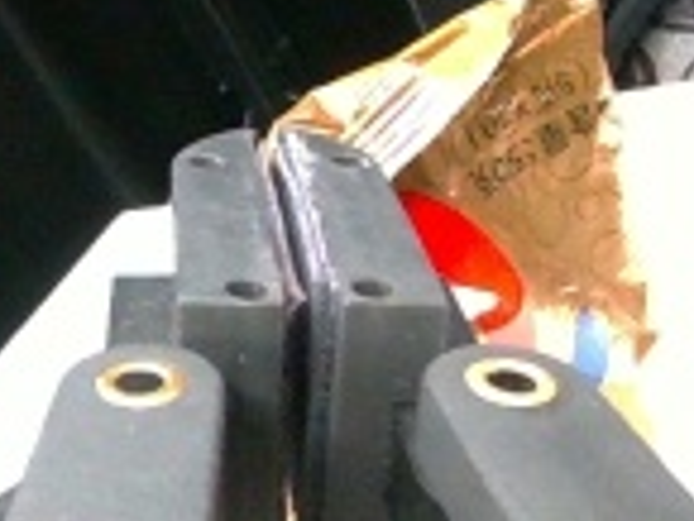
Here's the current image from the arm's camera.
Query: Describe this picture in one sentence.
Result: Dark grey gripper jaws are close together in front of a torn brown wrapper with dark printing, with a curved red object and a white surface nearby.
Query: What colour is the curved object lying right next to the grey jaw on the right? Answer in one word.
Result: Red
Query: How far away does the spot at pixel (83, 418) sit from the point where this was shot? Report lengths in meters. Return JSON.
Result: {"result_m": 0.068}
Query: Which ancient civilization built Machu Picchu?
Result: The Inca
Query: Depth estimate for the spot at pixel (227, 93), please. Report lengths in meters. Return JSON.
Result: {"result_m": 1.561}
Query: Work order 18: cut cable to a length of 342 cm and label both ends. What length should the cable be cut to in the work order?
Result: 342 cm
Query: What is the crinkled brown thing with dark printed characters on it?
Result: A torn wrapper or paper packet
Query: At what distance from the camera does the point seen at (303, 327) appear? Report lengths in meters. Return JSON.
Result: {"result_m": 0.088}
